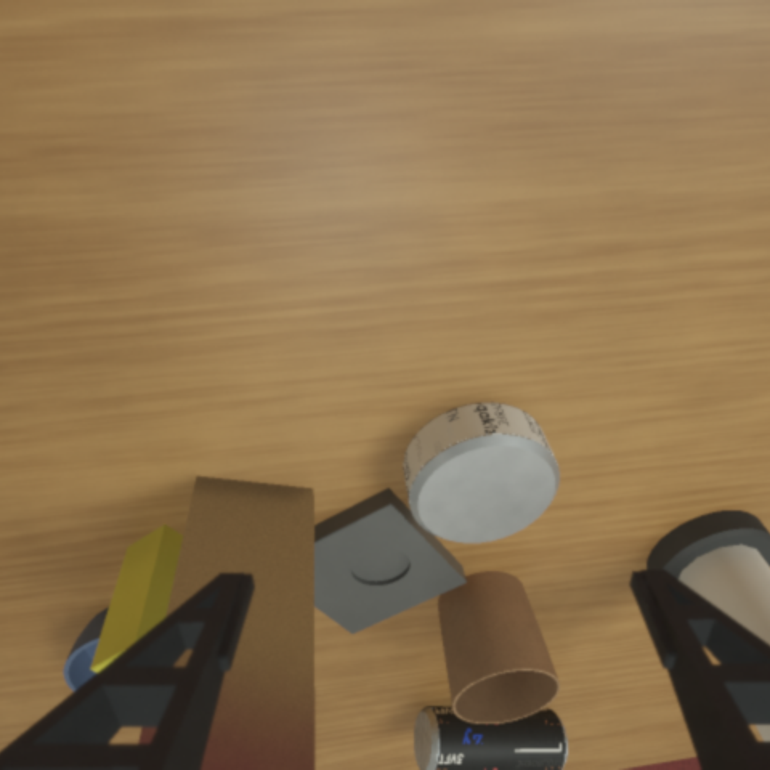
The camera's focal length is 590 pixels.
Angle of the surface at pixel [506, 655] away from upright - 1 deg
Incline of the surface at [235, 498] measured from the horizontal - 90 deg
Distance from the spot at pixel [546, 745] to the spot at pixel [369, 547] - 30.8 centimeters
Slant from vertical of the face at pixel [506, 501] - 90 deg
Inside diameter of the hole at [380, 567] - 3.9 centimeters
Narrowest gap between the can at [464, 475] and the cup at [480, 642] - 7.5 centimeters
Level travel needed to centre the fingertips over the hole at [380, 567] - 22.2 centimeters
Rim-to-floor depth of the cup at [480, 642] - 7.1 centimeters
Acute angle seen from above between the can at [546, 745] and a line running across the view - 17 deg
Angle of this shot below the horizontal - 53 deg
